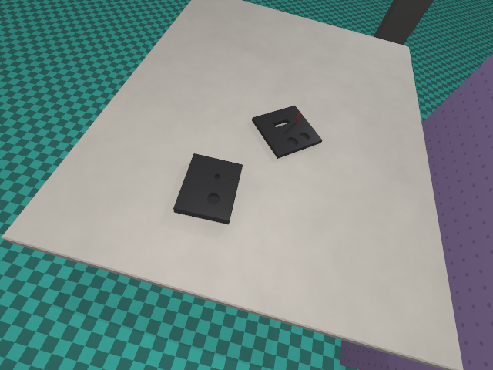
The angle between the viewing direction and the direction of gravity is 31°.
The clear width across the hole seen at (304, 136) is 2.1 cm.
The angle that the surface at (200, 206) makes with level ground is 0°.
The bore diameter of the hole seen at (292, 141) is 2.3 cm.
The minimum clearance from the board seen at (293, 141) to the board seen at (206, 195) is 7.1 cm.
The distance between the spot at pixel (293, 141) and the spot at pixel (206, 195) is 20.2 cm.
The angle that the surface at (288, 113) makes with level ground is 0°.
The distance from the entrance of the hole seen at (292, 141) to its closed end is 0.4 cm.
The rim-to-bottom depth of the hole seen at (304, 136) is 0.4 cm.
